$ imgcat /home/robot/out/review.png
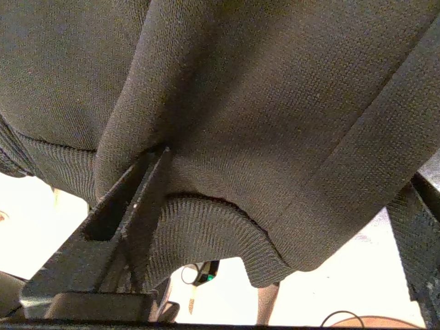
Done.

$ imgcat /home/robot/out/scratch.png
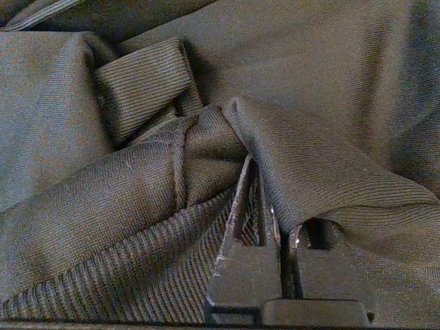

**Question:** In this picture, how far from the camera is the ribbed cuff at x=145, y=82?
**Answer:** approx. 153 mm

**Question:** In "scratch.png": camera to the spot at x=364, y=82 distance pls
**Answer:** approx. 140 mm

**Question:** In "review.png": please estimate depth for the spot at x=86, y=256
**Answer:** approx. 74 mm

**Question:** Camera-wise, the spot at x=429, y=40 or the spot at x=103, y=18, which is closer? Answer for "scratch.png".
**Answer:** the spot at x=429, y=40

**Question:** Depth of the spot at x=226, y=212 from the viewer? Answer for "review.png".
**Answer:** approx. 134 mm

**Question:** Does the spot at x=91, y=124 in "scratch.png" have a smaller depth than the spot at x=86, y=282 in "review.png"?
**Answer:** no

